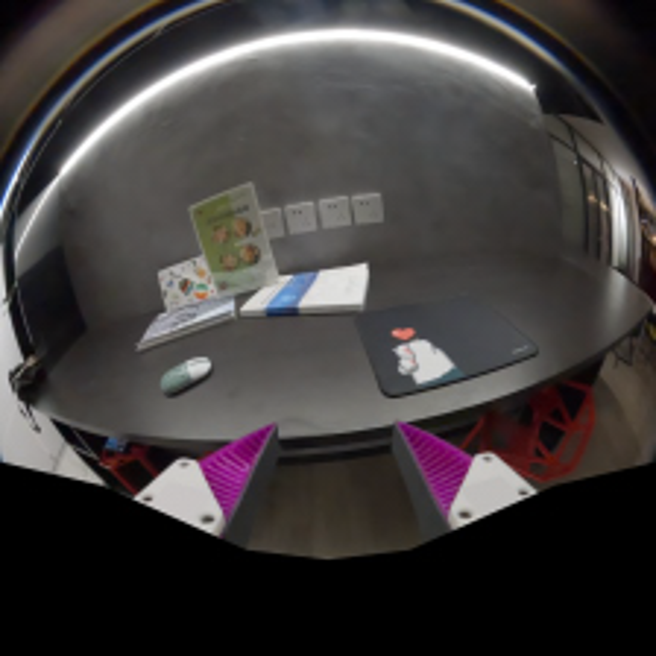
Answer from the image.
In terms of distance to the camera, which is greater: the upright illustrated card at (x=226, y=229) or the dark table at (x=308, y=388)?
It would be the upright illustrated card.
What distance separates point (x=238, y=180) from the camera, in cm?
65.5 centimeters from the camera.
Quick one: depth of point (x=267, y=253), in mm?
It's roughly 698 millimeters from the lens.
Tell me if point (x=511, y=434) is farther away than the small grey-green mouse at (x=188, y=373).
Yep
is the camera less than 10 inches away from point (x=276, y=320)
Nope
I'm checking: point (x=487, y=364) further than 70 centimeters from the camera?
Nope
